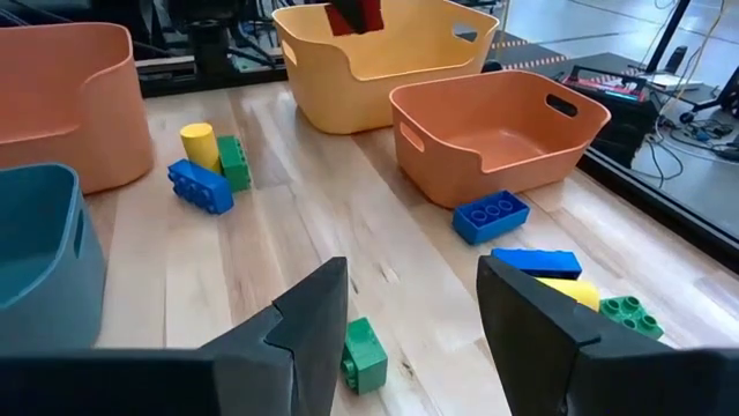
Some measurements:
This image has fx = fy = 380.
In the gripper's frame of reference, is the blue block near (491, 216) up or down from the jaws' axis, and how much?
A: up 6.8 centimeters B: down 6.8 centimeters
B: down 6.8 centimeters
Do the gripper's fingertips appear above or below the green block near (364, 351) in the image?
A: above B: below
A: above
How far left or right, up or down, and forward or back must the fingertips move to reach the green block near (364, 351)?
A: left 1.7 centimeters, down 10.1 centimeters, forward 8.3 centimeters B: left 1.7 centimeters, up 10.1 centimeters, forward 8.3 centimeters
A: left 1.7 centimeters, down 10.1 centimeters, forward 8.3 centimeters
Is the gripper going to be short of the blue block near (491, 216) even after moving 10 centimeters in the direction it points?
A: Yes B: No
A: Yes
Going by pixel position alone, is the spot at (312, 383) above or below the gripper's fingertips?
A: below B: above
A: below
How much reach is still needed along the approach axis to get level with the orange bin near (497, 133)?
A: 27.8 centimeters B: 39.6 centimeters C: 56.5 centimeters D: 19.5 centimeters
B: 39.6 centimeters
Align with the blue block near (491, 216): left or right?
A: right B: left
A: right
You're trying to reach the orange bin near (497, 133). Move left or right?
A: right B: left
A: right
